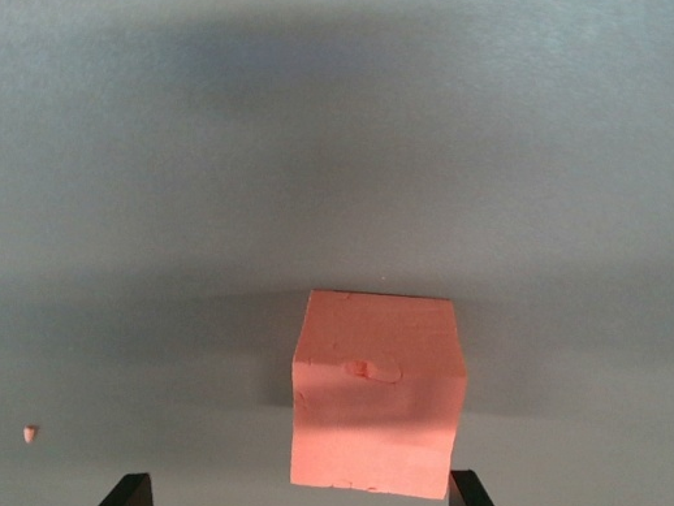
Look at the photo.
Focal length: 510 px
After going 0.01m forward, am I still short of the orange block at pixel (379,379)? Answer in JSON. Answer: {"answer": true}
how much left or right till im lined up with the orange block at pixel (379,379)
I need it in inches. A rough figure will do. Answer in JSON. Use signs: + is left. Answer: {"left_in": -1}
